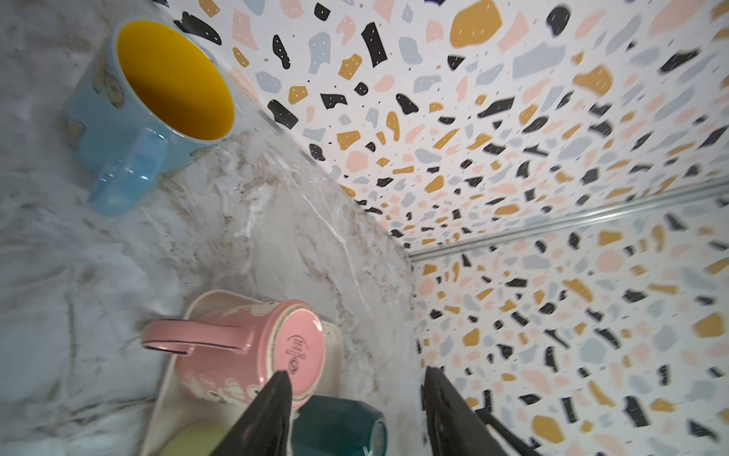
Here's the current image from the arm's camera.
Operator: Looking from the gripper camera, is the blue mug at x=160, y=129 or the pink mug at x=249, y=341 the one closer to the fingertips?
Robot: pink mug
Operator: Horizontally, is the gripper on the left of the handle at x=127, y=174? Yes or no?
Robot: No.
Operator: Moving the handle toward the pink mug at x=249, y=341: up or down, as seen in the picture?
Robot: down
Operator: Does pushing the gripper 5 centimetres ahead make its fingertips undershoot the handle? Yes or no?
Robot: Yes.
